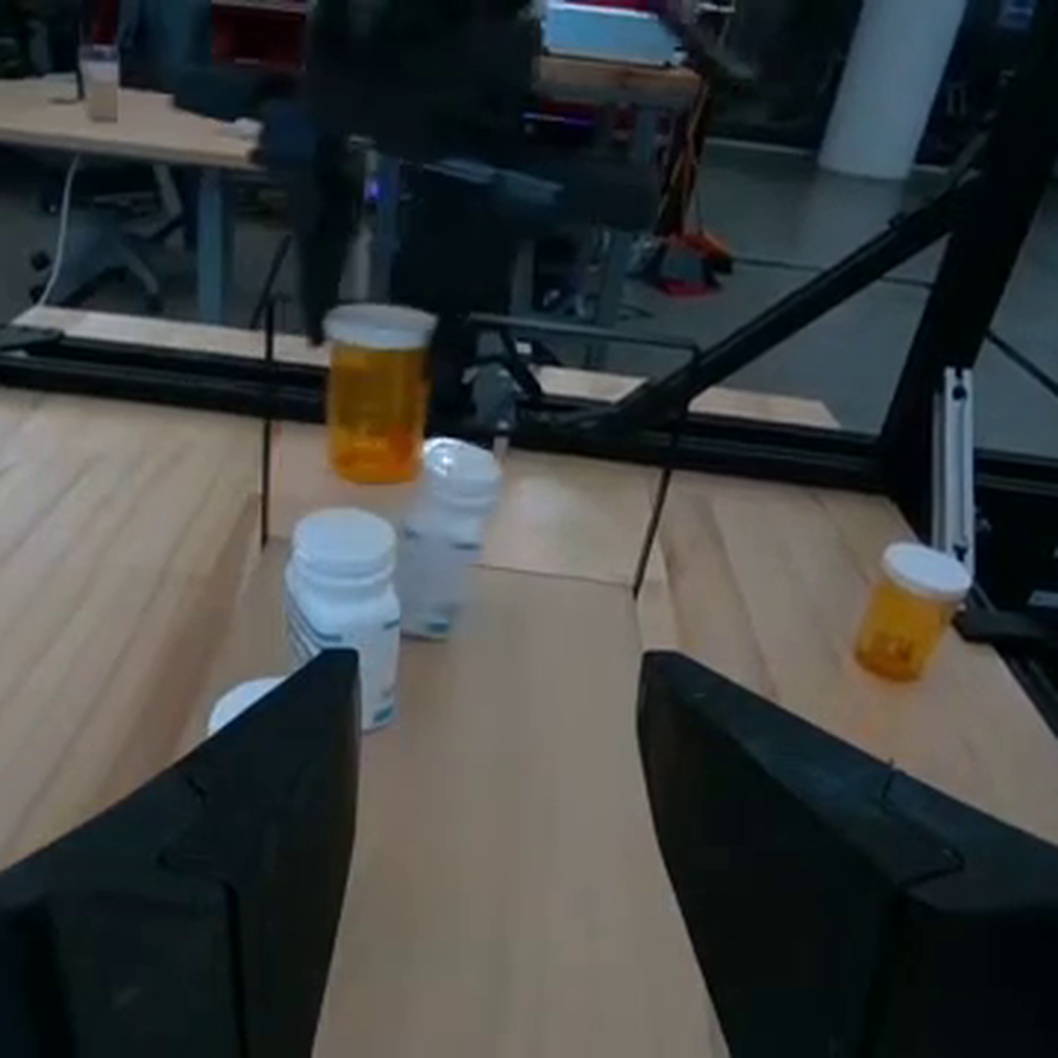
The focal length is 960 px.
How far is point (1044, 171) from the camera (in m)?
0.617
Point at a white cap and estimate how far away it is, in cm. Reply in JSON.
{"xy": [936, 577], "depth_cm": 51.0}
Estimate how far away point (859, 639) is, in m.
0.551
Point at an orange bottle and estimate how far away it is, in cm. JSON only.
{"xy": [374, 333], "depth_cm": 37.5}
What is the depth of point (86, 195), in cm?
357.4
